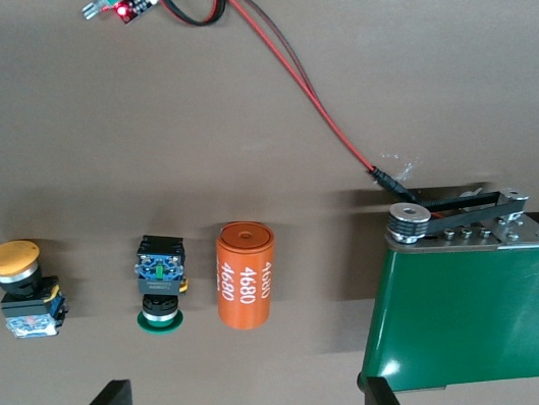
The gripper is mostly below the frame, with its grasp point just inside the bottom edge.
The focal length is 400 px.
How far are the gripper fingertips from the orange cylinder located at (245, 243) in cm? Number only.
14.8

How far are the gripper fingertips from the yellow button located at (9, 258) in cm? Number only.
23.1

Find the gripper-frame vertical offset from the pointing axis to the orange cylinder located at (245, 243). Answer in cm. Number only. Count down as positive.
-4.5

